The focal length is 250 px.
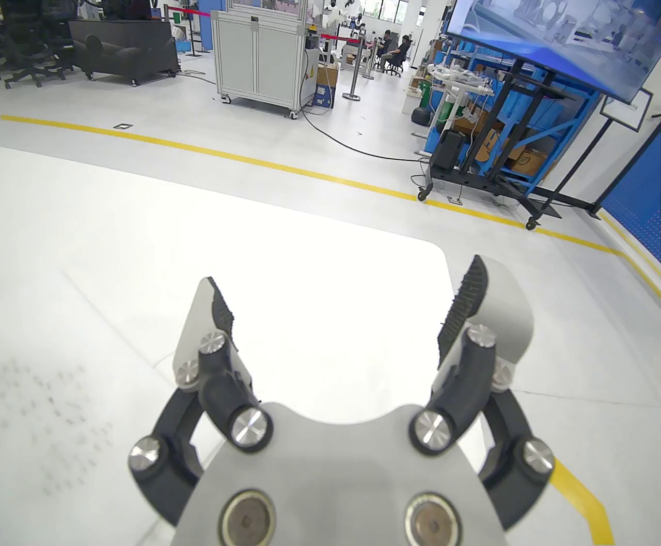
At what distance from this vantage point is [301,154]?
2.13 m

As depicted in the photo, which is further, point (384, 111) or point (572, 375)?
point (384, 111)

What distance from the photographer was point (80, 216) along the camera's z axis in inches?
13.66

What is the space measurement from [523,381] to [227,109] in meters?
3.31

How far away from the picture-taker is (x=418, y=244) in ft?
1.38

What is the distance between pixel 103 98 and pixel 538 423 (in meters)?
4.31

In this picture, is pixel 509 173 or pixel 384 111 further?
pixel 384 111

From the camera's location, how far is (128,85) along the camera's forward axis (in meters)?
2.83

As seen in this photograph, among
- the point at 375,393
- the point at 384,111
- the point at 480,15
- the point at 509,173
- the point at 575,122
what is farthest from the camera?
the point at 384,111

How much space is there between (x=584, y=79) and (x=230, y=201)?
2.44 metres

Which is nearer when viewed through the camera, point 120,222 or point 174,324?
point 174,324

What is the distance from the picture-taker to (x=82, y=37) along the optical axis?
95.28 inches

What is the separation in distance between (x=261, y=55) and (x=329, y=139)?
1109mm

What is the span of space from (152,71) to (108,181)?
408.7 cm

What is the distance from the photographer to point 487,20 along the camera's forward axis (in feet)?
4.52

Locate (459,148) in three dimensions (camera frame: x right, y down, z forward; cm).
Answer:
(105.2, -89.0, 192.5)

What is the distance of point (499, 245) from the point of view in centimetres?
162.0

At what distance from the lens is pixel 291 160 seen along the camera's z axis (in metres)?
2.02

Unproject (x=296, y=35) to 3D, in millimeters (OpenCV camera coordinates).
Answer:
(-305, -2147, 2255)

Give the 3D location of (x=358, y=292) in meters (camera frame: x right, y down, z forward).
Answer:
(0.041, 0.044, 0.329)

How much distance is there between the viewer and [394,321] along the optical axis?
307mm

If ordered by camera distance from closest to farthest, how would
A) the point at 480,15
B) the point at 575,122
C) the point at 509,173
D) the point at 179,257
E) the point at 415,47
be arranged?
the point at 179,257, the point at 480,15, the point at 575,122, the point at 509,173, the point at 415,47

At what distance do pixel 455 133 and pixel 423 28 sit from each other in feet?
15.32
